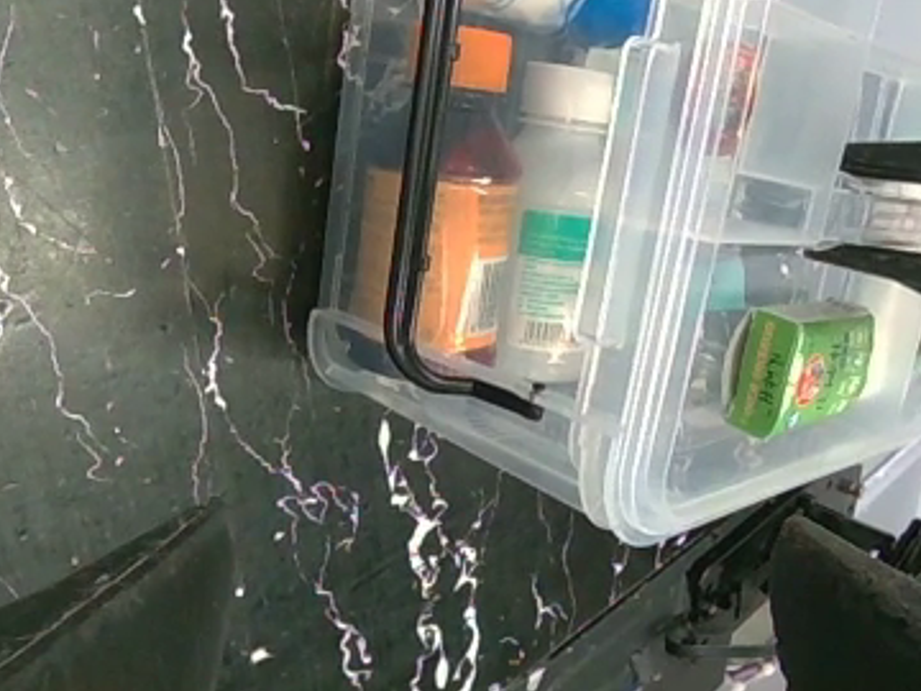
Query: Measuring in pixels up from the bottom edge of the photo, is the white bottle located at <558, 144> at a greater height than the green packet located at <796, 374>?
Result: yes
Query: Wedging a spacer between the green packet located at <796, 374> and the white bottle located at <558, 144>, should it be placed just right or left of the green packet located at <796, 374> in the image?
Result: left
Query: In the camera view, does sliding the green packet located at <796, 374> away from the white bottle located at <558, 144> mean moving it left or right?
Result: right
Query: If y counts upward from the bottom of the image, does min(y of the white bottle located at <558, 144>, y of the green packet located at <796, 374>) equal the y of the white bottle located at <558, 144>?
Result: no
